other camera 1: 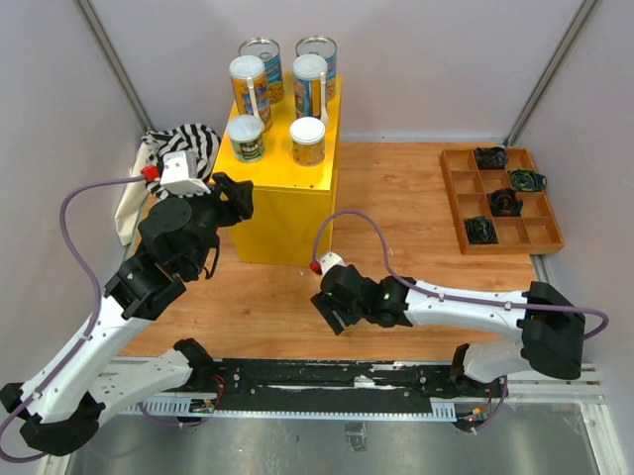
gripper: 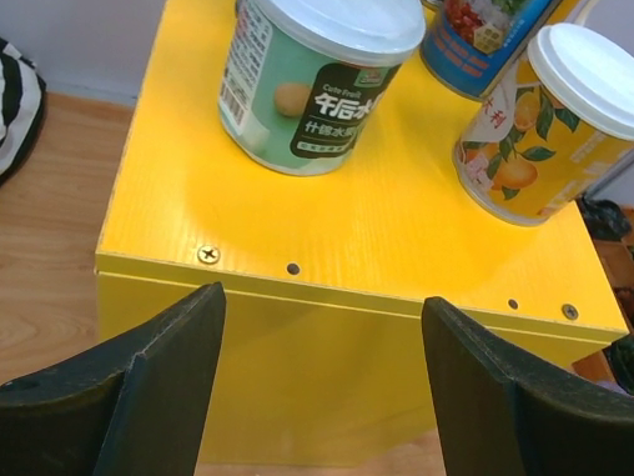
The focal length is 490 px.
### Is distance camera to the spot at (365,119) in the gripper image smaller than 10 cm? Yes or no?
no

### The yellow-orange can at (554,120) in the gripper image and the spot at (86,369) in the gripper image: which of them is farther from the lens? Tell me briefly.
The yellow-orange can at (554,120) in the gripper image is further.

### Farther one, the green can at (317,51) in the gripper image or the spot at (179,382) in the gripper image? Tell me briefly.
The green can at (317,51) in the gripper image is further.

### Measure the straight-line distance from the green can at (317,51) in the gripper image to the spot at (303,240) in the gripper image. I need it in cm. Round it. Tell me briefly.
~7 cm

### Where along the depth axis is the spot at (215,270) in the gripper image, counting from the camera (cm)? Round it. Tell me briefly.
Depth: 17 cm.

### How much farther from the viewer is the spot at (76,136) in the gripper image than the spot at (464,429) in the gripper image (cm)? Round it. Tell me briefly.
About 50 cm.

